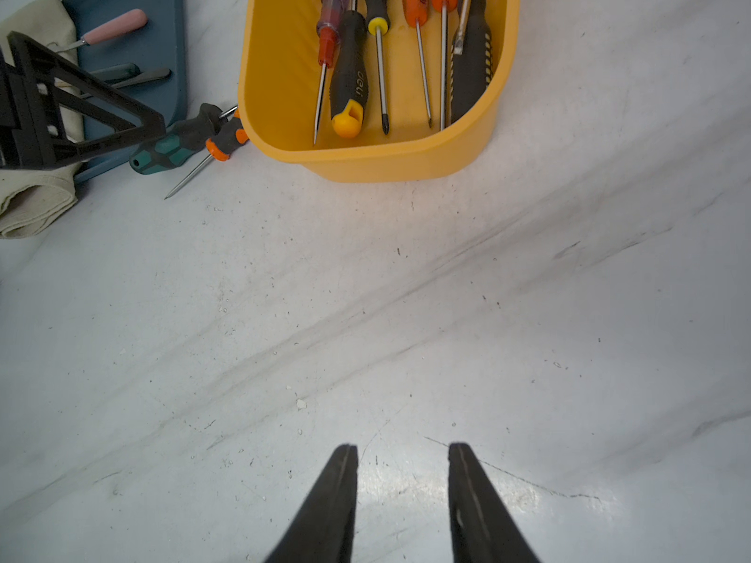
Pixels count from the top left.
What left-right shift would put the TCP in line with the green-and-black handle at column 173, row 146? Roughly is fine. Spell it out.
left eight inches
How should the jaws travel relative to themselves to get to the blue tray at column 159, row 43? Roughly is fine. Spell it out.
left ten inches; up six inches; forward thirteen inches
What's the remaining forward stroke to the green-and-black handle at column 173, row 146? Roughly is fine. Spell it out.
nine inches
